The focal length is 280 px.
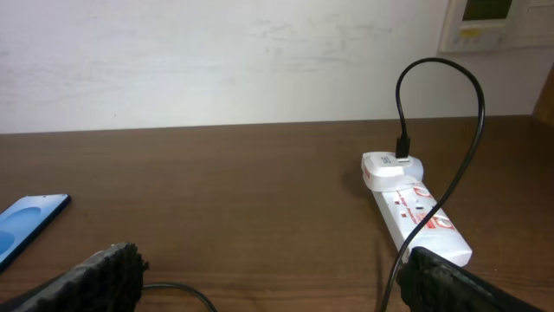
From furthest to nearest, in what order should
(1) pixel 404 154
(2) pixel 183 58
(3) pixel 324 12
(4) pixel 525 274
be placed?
1. (2) pixel 183 58
2. (3) pixel 324 12
3. (1) pixel 404 154
4. (4) pixel 525 274

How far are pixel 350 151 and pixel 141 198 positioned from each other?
13.81 inches

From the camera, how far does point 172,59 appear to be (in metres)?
0.560

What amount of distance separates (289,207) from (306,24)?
352mm

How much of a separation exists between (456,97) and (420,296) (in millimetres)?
637

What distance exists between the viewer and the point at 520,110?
0.604m

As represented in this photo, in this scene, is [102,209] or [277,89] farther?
[277,89]

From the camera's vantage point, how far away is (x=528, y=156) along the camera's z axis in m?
0.466

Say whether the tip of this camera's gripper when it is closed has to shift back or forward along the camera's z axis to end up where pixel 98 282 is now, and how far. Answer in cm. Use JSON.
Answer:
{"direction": "back", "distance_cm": 2.1}

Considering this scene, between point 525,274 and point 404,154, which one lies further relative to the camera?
point 404,154

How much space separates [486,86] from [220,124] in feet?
1.869

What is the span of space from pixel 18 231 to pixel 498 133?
31.25 inches

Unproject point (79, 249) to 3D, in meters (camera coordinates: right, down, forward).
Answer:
(-0.231, 0.111, 0.329)

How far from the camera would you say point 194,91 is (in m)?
0.591

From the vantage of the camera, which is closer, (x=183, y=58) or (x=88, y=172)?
(x=88, y=172)

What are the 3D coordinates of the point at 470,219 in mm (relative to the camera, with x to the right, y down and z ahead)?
(242, 80, 344)

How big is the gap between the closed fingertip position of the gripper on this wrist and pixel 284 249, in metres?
0.233

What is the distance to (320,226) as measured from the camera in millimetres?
344

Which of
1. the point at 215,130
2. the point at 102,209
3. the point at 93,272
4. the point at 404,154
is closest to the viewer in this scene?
the point at 93,272

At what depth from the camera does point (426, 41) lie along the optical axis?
53.9 cm

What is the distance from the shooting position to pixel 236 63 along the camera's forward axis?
0.564 meters

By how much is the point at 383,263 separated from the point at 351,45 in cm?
41.3

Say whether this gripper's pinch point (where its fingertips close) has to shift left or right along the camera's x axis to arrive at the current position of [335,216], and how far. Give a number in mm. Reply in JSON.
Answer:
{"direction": "right", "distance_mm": 78}

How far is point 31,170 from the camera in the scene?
0.496 m

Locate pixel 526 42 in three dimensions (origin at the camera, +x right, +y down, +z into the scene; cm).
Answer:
(48.1, -21.4, 53.1)

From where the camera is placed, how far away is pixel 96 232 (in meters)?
0.352

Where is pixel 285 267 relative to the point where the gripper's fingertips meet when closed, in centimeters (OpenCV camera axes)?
(1.1, 8.3, 20.1)
